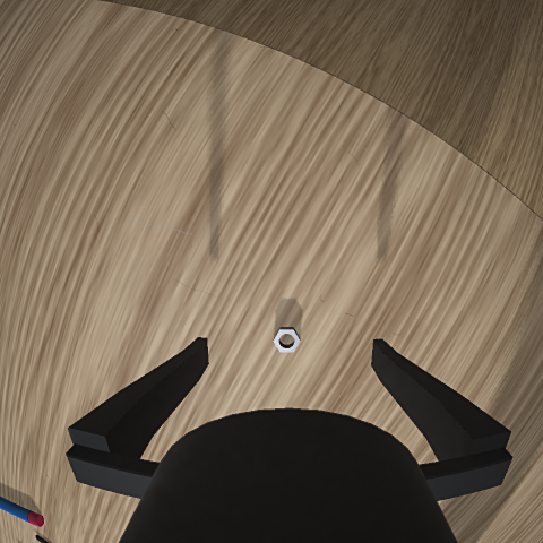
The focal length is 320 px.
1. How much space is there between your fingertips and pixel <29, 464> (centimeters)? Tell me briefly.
Pixel <29, 464> lies roughly 27.8 cm from the fingertips.
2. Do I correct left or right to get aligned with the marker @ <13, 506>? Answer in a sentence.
In the photo, the marker @ <13, 506> is found to the left of the gripper.
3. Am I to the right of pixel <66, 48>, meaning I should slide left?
Yes
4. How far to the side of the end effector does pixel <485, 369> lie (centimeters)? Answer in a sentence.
The lateral move that lines the hand up with pixel <485, 369> is 13.0 cm right.
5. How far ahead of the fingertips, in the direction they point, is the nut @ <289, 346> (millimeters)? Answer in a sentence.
The forward offset of the nut @ <289, 346> from the gripper's fingertips along the tool axis is 18 mm.
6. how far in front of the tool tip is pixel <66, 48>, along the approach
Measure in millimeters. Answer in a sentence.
The approach depth from the fingertips to pixel <66, 48> is about 32 mm.
